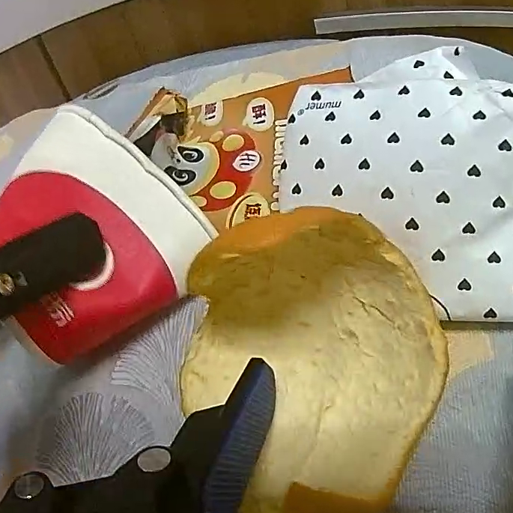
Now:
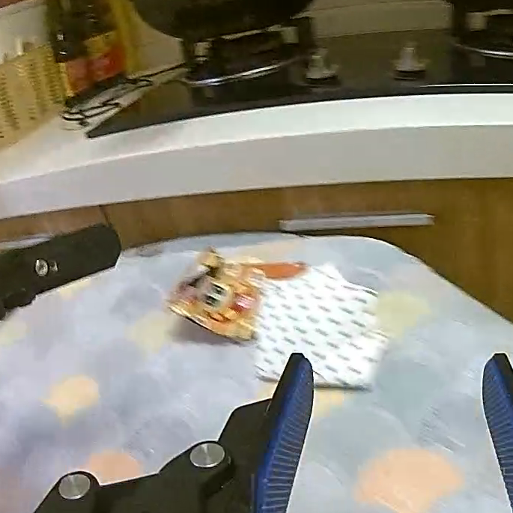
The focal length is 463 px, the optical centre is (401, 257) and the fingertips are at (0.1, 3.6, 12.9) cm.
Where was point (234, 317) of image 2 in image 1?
[228, 196]
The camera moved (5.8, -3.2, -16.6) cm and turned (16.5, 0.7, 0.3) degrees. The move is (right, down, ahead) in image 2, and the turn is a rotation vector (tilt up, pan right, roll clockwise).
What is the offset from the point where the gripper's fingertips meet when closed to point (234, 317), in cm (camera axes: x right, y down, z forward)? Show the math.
Match in image 1: (228, 196)
Lens distortion: too large to triangulate
Depth ≈ 33.2 cm
Right of the camera ≈ -12.7 cm
Down from the camera ≈ 4.6 cm
Offset = (right, down, depth) - fingertips = (-12.7, 4.6, 33.2) - (0.1, 3.6, 12.9) = (-12.8, 1.0, 20.3) cm
Is that point where the fingertips would close? no
